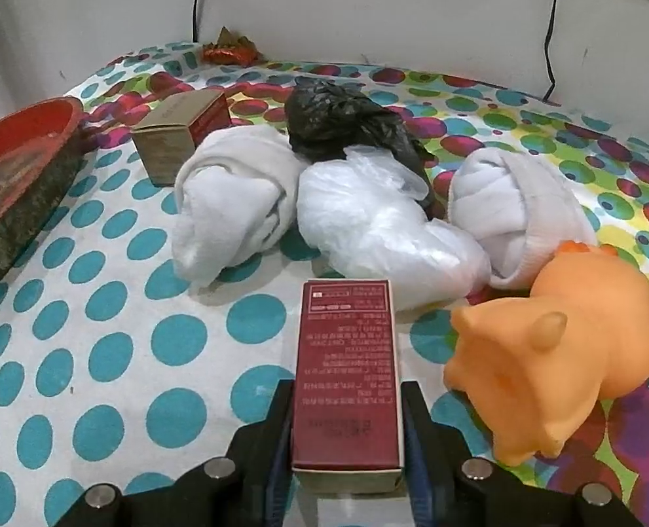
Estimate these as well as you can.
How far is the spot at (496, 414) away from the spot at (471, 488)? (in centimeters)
4.3cm
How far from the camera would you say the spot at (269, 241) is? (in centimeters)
16.9cm
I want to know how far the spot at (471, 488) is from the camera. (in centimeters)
6.7cm
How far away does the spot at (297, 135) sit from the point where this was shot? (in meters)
0.175m
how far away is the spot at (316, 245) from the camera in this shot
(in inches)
5.8in
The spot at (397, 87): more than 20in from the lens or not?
no
